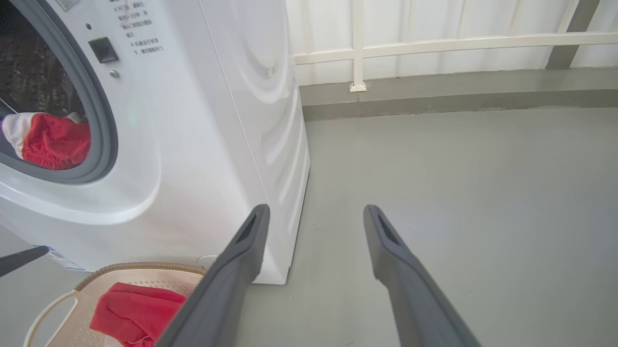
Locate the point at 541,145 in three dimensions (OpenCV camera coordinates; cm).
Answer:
(66.7, -7.4, 65.2)

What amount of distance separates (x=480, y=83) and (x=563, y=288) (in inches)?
29.38

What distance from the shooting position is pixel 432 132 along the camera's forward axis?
0.782m

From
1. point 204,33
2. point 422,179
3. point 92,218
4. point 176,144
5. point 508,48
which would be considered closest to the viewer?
point 204,33

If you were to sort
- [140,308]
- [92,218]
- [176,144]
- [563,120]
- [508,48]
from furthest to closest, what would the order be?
[508,48] → [563,120] → [92,218] → [140,308] → [176,144]

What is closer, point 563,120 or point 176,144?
point 176,144

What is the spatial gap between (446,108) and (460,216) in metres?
0.483

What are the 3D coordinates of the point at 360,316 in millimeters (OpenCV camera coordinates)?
(88, 248, 397)

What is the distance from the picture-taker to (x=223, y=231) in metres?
0.341

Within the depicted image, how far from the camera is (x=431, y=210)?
0.545 meters

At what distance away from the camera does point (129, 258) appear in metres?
0.446

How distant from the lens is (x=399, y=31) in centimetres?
82.5

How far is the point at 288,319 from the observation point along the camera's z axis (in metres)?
0.410

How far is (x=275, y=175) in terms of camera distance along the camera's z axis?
0.398 m

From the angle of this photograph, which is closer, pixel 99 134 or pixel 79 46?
pixel 79 46

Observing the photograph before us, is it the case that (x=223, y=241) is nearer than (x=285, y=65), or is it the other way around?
(x=223, y=241)

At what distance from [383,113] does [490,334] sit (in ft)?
2.323

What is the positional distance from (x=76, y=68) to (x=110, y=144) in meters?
0.094

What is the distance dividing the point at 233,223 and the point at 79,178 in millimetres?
241

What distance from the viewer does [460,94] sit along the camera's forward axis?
31.99 inches

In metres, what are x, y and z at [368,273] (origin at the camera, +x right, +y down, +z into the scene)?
(0.115, 0.197, 0.453)

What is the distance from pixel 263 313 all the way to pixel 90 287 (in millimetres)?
302

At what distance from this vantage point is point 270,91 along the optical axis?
0.372 m
